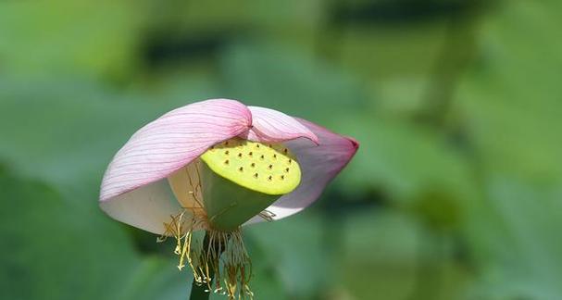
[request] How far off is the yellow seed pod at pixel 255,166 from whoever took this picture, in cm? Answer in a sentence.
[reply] From the viewpoint of this photo, the yellow seed pod at pixel 255,166 is 76.1 cm away.
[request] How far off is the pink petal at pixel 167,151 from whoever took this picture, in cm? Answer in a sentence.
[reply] From the viewpoint of this photo, the pink petal at pixel 167,151 is 74.9 cm away.
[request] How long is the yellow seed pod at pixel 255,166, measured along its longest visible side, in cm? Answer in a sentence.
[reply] The object referred to as the yellow seed pod at pixel 255,166 is roughly 4.4 cm long.
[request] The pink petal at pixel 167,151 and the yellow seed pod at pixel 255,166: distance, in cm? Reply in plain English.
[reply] Straight-line distance, the pink petal at pixel 167,151 to the yellow seed pod at pixel 255,166: 4.0 cm.
